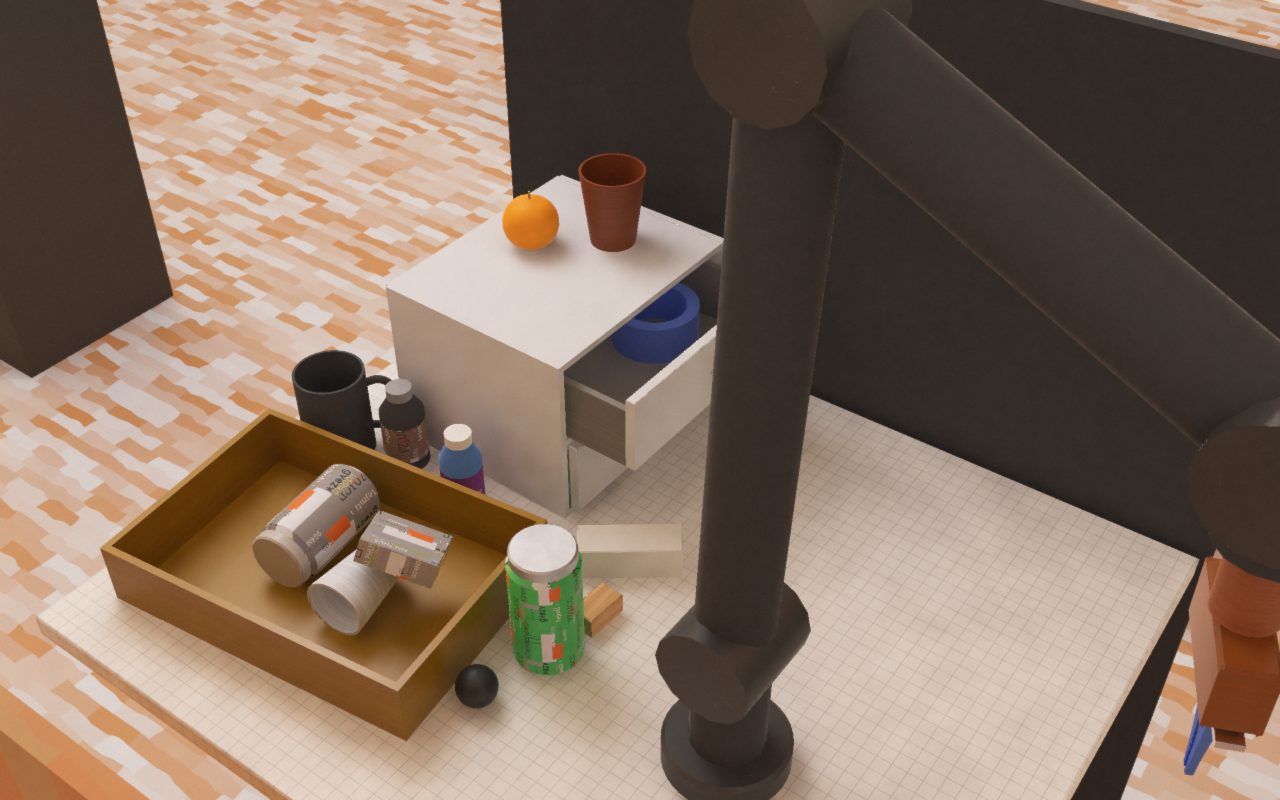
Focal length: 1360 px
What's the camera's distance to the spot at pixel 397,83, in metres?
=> approx. 4.44 metres
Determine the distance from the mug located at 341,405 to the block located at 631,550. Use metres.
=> approx. 0.38 metres
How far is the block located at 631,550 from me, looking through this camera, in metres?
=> approx. 1.45 metres
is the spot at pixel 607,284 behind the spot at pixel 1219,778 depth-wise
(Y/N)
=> N
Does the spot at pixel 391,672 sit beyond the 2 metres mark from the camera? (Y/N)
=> N
